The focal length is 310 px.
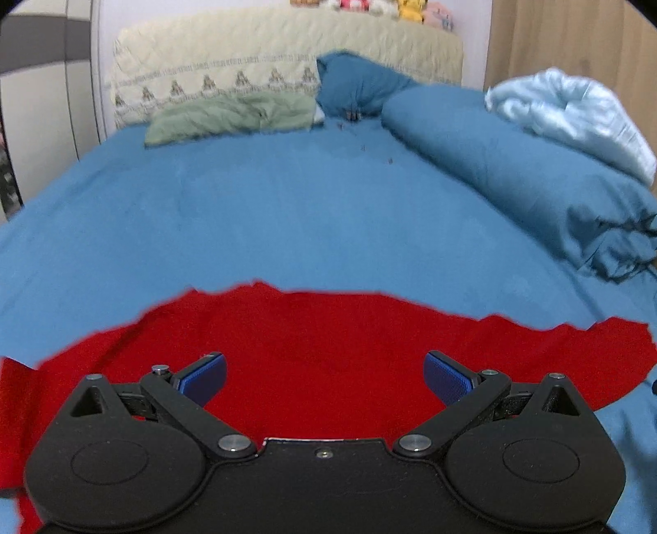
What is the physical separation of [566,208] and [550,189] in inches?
1.89

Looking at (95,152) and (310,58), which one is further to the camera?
(310,58)

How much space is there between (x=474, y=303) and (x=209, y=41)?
4.828 ft

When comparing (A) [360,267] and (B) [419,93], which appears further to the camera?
(B) [419,93]

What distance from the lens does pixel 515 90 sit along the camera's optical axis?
0.55m

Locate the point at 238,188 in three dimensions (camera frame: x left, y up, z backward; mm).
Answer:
(167, 184, -551)

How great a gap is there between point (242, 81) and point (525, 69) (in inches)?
47.54

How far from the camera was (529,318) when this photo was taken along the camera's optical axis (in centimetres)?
31.4

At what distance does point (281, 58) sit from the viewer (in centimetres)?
108.1

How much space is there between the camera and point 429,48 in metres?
1.12

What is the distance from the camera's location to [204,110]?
879mm

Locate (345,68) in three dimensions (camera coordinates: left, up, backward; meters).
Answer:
(-0.088, 0.924, -1.065)

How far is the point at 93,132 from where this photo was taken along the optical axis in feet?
3.72

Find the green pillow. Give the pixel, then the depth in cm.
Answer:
(230, 117), 88.3 cm

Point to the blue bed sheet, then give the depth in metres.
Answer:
(287, 214), 0.477 metres

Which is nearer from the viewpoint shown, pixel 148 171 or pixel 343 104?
pixel 148 171

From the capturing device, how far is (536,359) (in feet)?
0.86

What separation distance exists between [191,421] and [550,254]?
21.96 inches

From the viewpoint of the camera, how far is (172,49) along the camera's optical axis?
96.1cm
